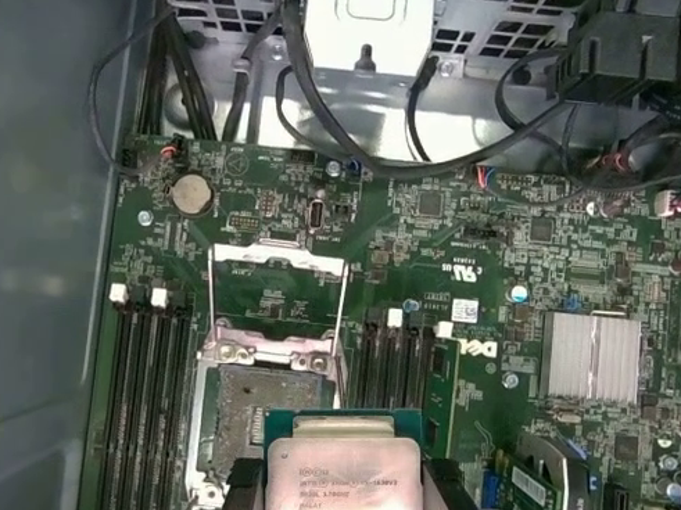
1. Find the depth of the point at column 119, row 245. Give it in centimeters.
28.0 centimeters
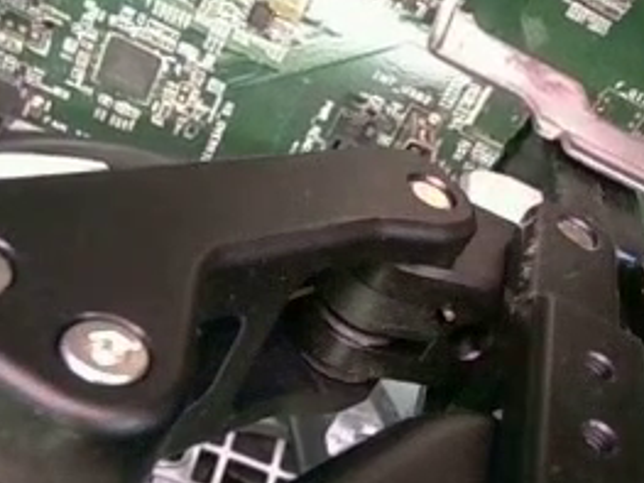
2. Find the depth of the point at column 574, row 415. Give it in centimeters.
8.1 centimeters
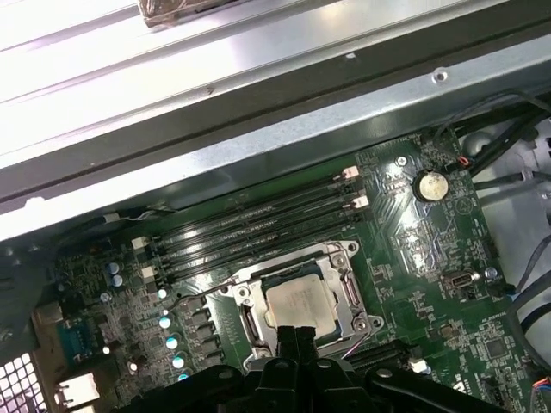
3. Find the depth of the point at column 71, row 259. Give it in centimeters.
24.1 centimeters
